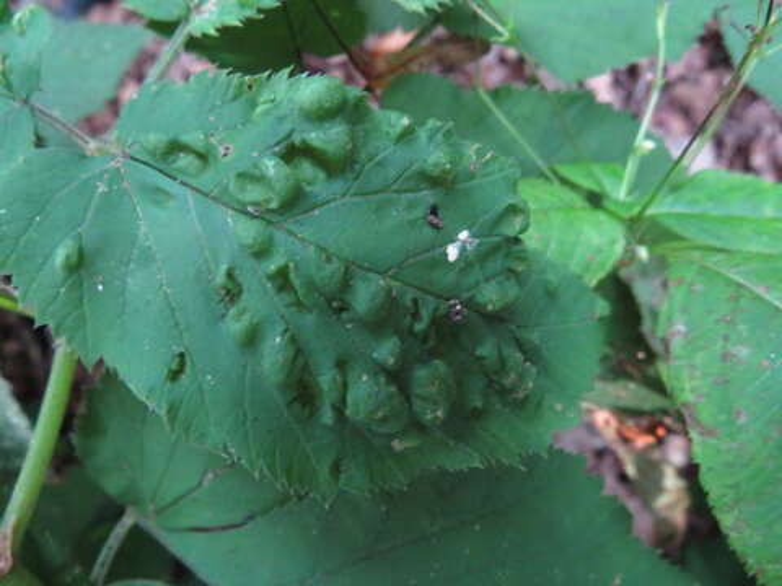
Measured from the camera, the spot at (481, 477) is 216 millimetres away.
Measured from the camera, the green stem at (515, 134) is 226 millimetres away.
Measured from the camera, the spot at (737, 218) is 210 millimetres away.
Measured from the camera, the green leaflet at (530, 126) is 250 millimetres away.
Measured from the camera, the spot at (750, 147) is 318 millimetres away.
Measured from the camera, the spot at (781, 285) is 206 millimetres away.
